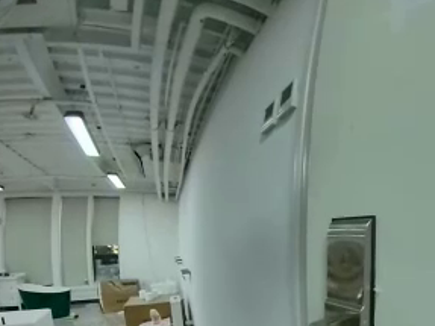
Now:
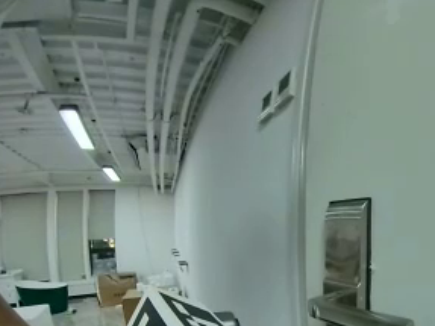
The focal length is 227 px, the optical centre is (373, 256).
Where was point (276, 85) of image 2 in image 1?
[278, 96]
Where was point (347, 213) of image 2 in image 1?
[351, 230]
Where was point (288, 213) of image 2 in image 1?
[290, 226]
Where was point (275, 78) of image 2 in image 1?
[277, 88]
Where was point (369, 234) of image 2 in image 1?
[373, 254]
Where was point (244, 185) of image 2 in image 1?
[246, 197]
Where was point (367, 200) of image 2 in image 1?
[371, 219]
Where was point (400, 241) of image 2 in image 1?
[407, 263]
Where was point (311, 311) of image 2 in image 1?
out of view
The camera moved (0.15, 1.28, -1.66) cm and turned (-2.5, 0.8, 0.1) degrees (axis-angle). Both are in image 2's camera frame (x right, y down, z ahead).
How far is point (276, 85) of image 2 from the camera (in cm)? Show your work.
Match in image 1: (278, 96)
Lens distortion: too large to triangulate
Estimated depth: about 54.5 cm
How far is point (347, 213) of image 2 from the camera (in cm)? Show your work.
Match in image 1: (351, 230)
Lens distortion: small
Corrected for the turn = (351, 230) rotated by (2.5, -0.8, -0.1) degrees = (348, 220)
Shift in y = 220 - 213 = 7 px, too small to triangulate
Estimated depth: about 27.5 cm
